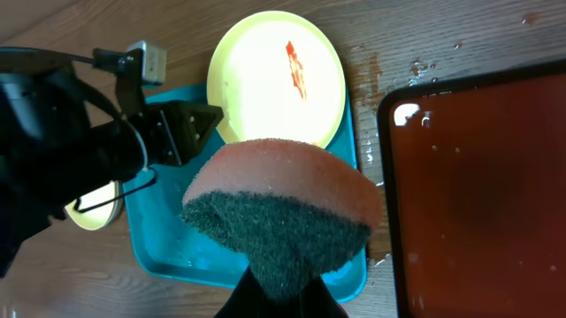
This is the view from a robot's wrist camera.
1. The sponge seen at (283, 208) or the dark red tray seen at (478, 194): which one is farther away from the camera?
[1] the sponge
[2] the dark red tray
2
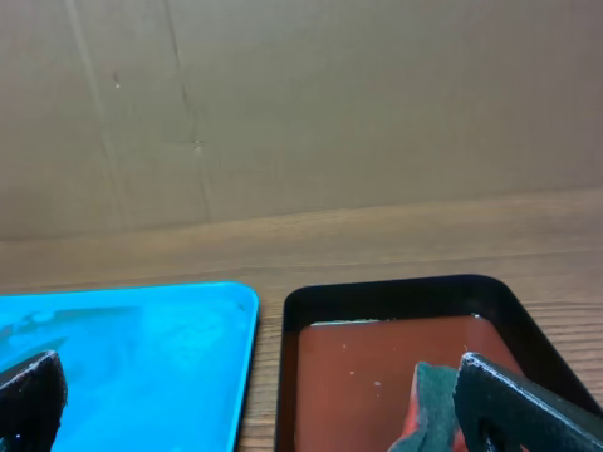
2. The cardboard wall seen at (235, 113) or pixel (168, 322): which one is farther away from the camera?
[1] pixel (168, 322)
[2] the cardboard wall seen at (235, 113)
2
